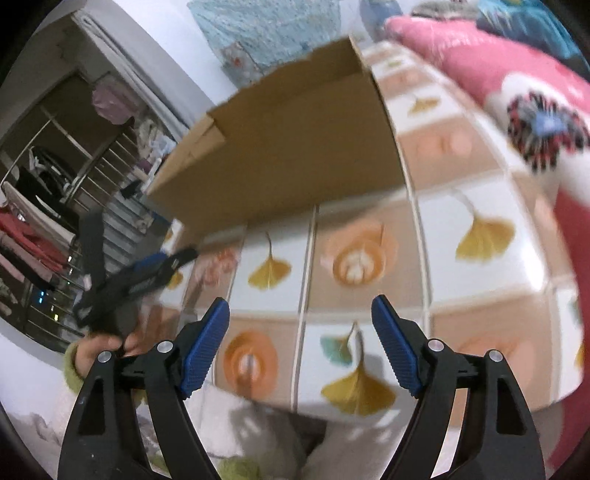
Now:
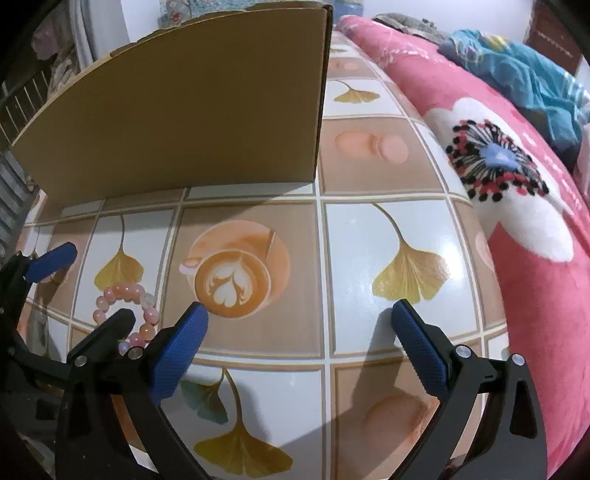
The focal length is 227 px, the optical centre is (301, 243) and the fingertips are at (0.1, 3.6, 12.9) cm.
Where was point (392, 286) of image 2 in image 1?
[471, 251]
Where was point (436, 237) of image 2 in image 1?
[501, 208]
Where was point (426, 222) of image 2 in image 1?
[492, 197]
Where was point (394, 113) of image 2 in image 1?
[454, 113]
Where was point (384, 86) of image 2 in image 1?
[442, 89]
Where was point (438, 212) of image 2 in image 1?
[501, 187]
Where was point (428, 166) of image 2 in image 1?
[488, 151]
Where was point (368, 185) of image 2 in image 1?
[445, 179]
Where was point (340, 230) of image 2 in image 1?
[430, 216]
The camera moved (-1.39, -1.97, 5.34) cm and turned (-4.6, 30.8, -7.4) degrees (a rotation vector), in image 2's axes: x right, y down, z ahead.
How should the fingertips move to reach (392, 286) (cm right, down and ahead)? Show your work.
Match in image 1: (471, 251)
Lens distortion: too large to triangulate
Estimated depth: about 11.5 cm
Right of the camera: about 5.0 cm
Down from the camera: about 2.4 cm
Offset = (right, down, depth) - fingertips = (5.0, 2.4, 11.5) - (0.1, 3.6, 12.9) = (4.9, -1.2, -1.4) cm
Between the fingers? maybe
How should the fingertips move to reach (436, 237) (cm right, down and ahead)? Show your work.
Match in image 1: (501, 208)
Lens distortion: too large to triangulate
Estimated depth: about 12.4 cm
Right of the camera: about 8.4 cm
Down from the camera: about -0.4 cm
Offset = (right, down, depth) - fingertips = (8.4, -0.4, 12.4) - (0.1, 3.6, 12.9) = (8.3, -4.0, -0.5) cm
Between the fingers? no
